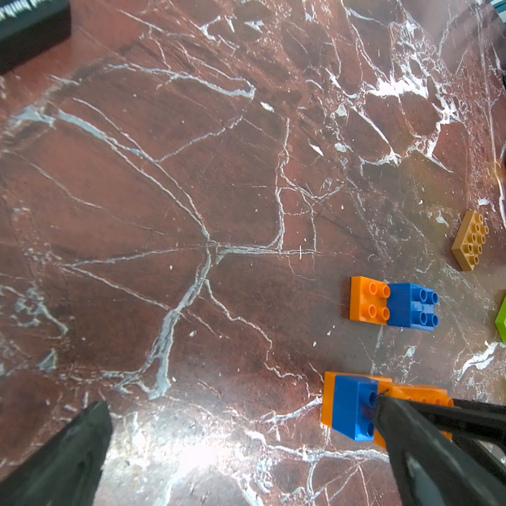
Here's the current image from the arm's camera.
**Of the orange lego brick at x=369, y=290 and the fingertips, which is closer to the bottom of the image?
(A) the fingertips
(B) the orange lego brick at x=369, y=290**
A

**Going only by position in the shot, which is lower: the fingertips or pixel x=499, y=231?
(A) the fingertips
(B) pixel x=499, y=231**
A

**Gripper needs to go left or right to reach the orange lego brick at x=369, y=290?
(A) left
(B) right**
B

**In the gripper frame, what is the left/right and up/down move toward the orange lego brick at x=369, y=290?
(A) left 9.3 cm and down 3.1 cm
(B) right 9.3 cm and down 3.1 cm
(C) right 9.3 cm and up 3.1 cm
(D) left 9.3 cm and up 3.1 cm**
B

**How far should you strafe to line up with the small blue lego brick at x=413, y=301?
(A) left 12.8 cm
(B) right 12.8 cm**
B

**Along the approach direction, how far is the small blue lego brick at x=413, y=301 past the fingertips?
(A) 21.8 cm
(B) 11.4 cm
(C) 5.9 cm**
B

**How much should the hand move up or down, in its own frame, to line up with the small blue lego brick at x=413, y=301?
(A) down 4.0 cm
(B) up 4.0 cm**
A

